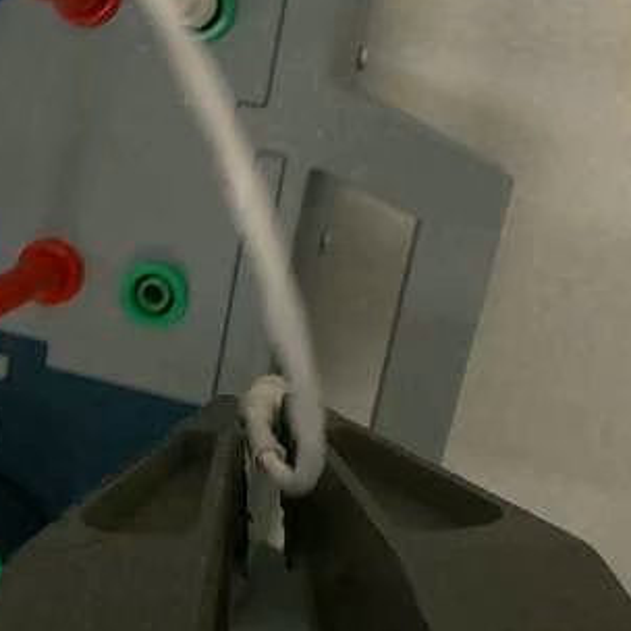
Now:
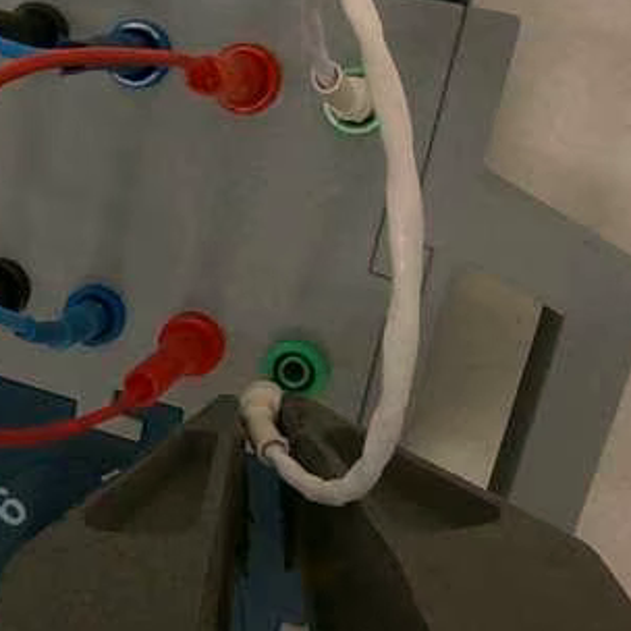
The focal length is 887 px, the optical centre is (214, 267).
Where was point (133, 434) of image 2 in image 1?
out of view
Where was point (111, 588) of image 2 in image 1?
on the gripper
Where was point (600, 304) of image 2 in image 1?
[456, 206]
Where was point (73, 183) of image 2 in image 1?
out of view
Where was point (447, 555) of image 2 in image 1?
on the gripper
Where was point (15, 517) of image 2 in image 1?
out of view
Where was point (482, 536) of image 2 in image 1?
on the gripper
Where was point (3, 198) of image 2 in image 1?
out of view
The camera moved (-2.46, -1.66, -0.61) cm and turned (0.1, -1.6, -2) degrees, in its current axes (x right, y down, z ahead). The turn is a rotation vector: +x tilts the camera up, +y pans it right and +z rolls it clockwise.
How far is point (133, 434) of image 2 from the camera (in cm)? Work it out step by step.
Same point in image 1: out of view, so can't triangulate
Estimated depth ≈ 20.3 cm
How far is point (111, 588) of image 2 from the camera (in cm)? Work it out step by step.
Same point in image 1: it moves with the camera, so can't triangulate
Estimated depth ≈ 7.5 cm
